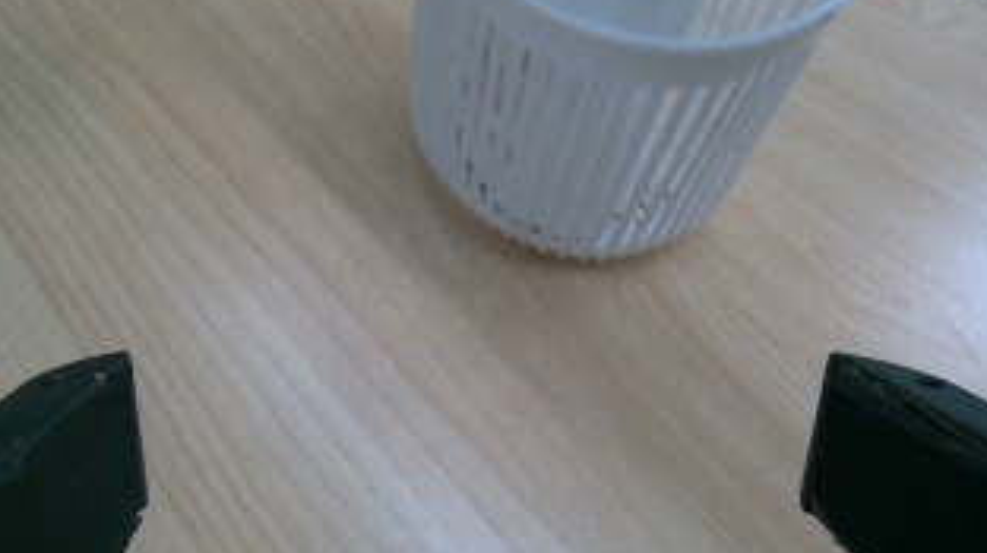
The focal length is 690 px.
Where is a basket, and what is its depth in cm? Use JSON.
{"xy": [624, 105], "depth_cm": 17.1}
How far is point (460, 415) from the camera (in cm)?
20.4
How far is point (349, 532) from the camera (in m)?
0.183
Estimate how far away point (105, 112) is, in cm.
27.3
